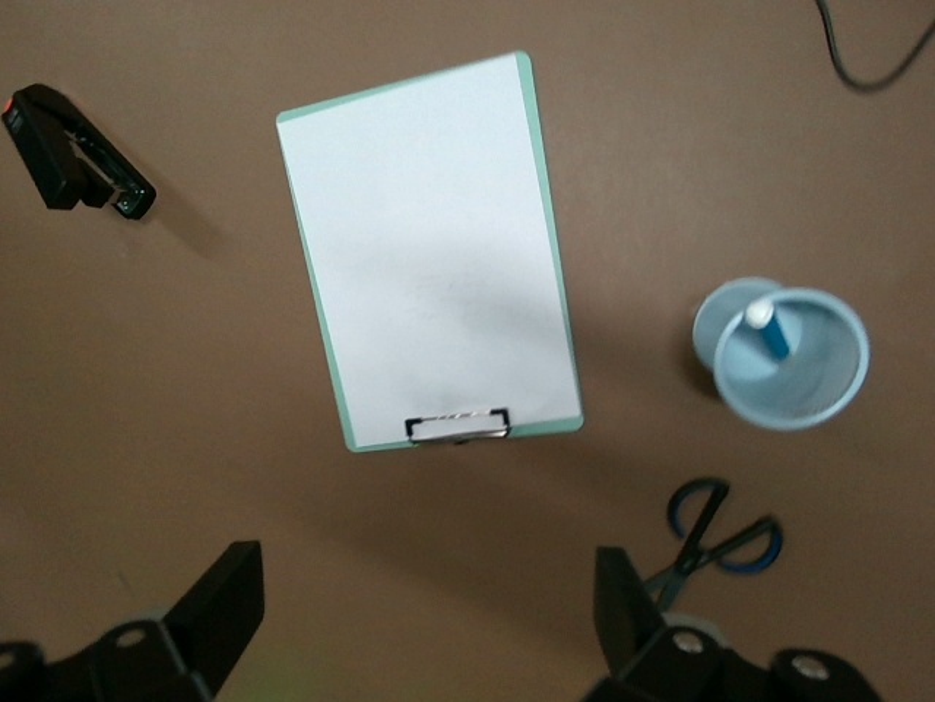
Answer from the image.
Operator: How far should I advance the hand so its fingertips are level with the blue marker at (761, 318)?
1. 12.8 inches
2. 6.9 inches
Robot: 2.
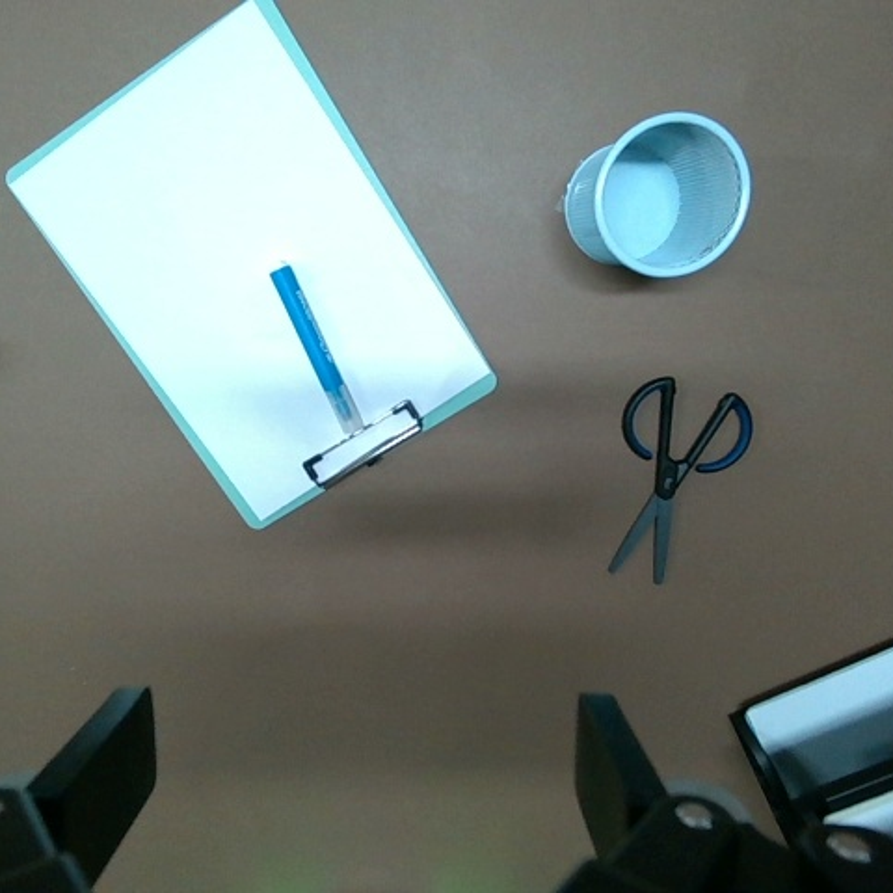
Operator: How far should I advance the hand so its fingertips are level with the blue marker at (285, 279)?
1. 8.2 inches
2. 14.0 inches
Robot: 2.
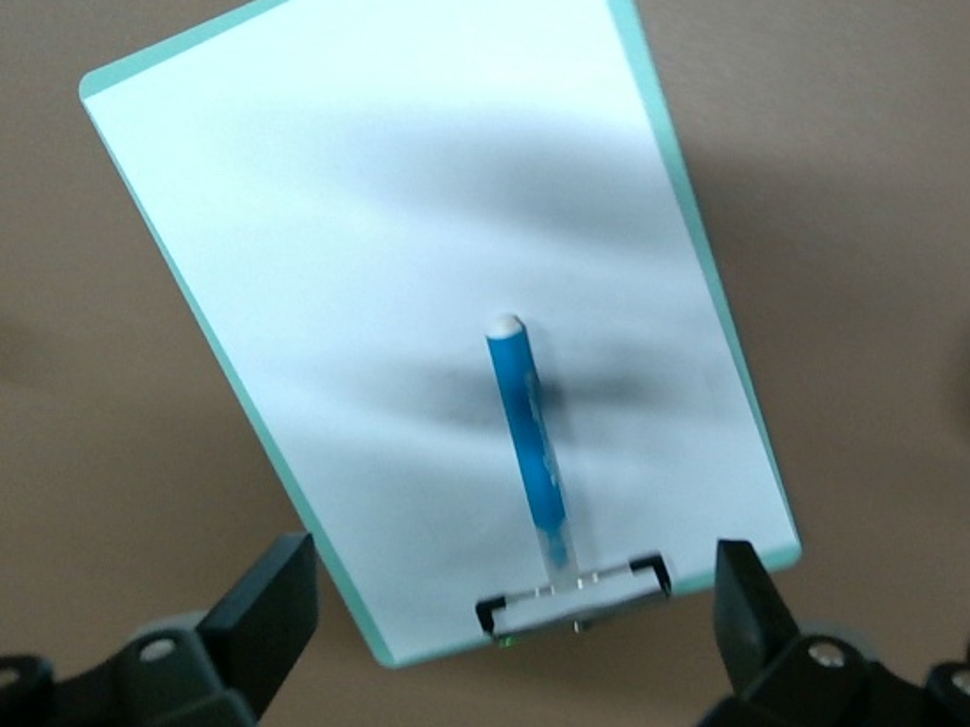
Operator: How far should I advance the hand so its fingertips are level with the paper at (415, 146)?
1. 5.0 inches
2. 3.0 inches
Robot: 1.
